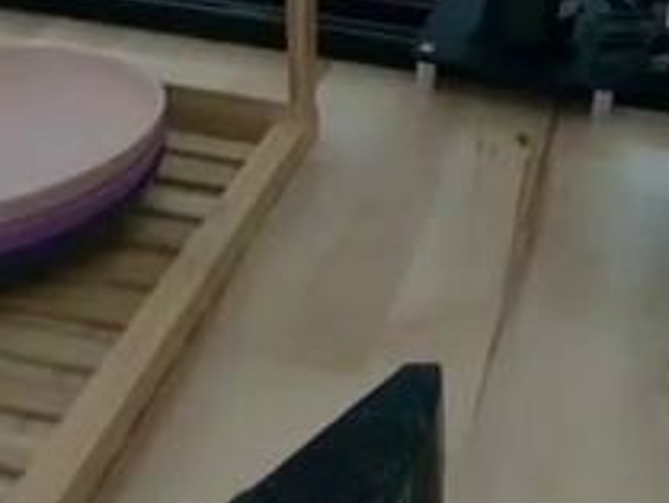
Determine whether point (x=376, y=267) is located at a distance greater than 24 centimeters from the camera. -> Yes.
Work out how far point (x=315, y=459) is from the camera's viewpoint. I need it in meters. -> 0.083 meters.
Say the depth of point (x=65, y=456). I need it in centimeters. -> 37.2 centimeters.
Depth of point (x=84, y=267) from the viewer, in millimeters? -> 479 millimeters.
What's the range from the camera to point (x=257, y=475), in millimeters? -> 385 millimeters.
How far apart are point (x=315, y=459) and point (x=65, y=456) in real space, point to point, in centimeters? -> 30.8 centimeters.
